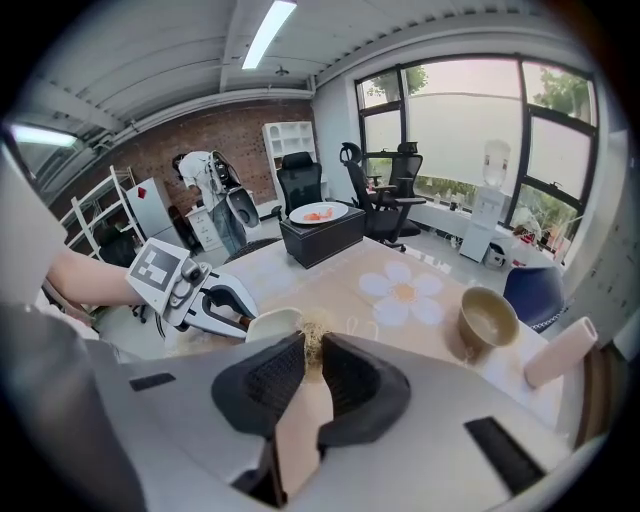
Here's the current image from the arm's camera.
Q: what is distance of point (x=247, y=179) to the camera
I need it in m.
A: 2.607
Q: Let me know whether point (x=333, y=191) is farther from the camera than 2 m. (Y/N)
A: Y
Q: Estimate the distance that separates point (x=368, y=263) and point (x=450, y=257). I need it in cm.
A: 182.6
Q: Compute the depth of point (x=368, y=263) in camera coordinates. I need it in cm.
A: 35.8
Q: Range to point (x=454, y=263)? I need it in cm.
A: 136.2
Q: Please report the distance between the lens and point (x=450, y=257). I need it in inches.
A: 56.9
